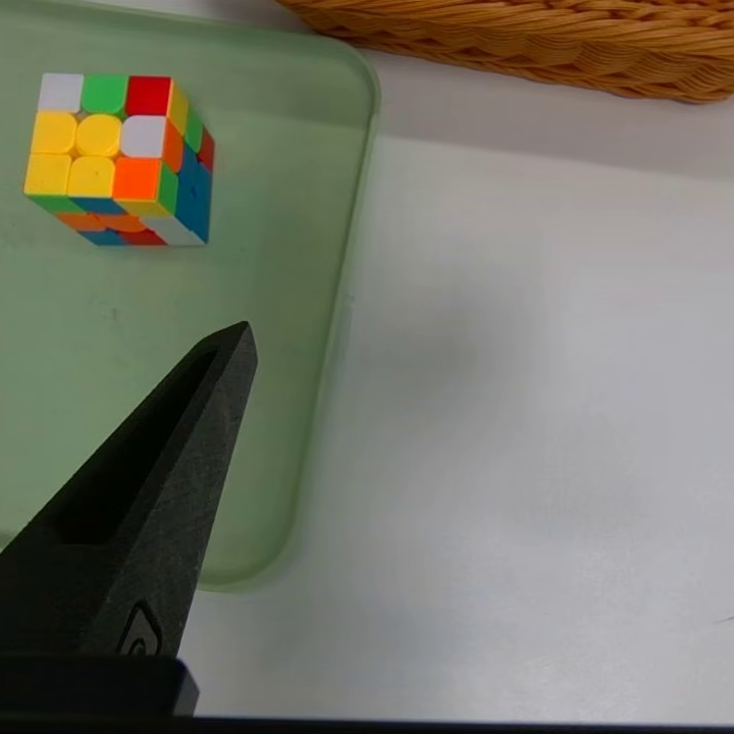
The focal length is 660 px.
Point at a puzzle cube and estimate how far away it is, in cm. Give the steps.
Pixel: (122, 144)
Edges: (30, 156), (213, 164)
Apparent span = √((213 − 30)² + (164 − 156)²) = 183 px
True span ≈ 7.7 cm
Depth = focal length × true span ÷ apparent span = 660 × 7.7 ÷ 183 = 27.8 cm
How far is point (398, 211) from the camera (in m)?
0.327
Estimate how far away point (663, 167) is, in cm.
33.2
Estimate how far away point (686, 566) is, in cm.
29.6
